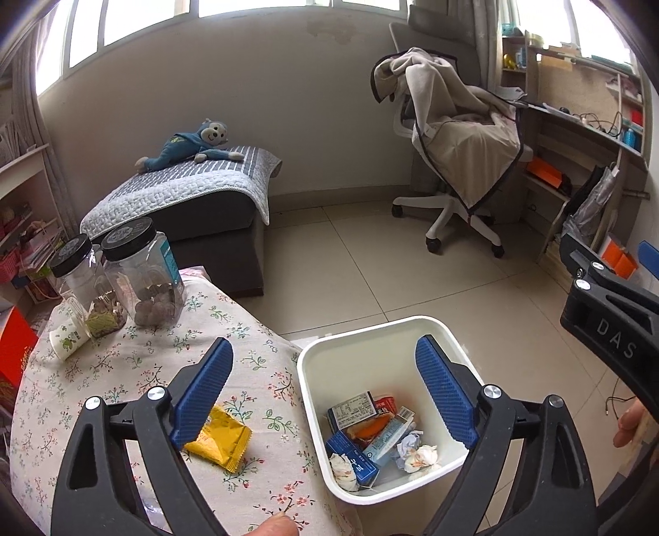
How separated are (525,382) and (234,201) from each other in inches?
35.73

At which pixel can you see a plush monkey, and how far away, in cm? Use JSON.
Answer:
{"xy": [194, 142], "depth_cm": 72.4}

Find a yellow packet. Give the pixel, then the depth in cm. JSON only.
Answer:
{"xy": [220, 441], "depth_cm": 21.4}

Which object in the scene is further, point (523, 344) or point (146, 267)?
point (523, 344)

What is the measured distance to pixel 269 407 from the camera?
261 mm

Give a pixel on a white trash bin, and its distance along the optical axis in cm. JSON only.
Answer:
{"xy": [449, 342], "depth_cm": 32.6}

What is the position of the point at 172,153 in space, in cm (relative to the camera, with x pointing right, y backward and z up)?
(-53.6, -70.7, 42.2)

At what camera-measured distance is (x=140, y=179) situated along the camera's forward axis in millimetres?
652

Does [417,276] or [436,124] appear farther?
[417,276]

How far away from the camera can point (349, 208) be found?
4.184ft

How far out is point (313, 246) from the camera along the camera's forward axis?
999 mm

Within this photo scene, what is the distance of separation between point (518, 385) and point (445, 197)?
86.4cm

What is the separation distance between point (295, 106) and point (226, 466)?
1225 mm

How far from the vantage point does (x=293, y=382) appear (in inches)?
11.96

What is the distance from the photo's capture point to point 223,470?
195 millimetres

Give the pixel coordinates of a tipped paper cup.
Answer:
(68, 338)

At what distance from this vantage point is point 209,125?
73.1 centimetres

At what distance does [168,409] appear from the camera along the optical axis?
63mm

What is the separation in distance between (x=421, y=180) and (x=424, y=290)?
0.755 m

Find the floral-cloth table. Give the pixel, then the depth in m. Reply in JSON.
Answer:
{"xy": [124, 363], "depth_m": 0.286}

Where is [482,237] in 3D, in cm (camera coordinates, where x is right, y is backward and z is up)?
(77.3, -106.0, 17.4)

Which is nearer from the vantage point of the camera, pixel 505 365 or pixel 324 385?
pixel 324 385
